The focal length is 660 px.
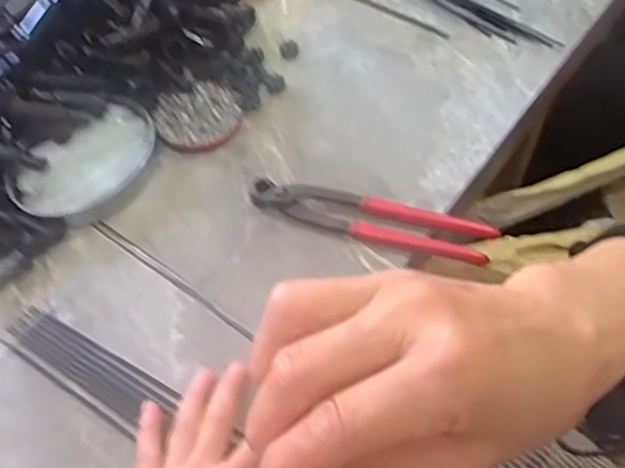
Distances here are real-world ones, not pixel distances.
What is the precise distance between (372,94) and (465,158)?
116mm

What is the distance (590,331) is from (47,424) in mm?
377

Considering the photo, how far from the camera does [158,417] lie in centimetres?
44.3

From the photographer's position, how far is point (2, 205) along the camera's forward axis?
54.5cm

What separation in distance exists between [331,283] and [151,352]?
0.987 ft

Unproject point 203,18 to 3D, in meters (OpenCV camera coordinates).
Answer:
(-0.107, -0.212, 0.645)

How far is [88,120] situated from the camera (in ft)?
1.926

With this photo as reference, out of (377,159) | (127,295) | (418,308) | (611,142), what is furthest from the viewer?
(611,142)

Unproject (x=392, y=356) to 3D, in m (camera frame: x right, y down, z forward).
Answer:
(0.025, 0.039, 0.208)

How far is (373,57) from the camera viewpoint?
2.125 ft

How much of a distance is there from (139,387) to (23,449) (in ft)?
0.284

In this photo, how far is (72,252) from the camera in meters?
0.541

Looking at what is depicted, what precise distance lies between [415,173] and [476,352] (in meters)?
0.373

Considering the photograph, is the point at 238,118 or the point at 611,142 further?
the point at 611,142

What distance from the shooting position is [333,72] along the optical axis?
2.117 feet

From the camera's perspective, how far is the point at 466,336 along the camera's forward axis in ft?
0.677

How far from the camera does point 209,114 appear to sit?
60.8 centimetres

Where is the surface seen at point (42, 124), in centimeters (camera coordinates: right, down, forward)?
(-23.6, -9.6, 57.4)

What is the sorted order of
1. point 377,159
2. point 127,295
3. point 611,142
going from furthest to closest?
1. point 611,142
2. point 377,159
3. point 127,295

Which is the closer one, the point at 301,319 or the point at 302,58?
the point at 301,319

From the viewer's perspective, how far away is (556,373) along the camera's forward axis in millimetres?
229

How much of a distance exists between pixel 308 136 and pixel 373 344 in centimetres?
40.4
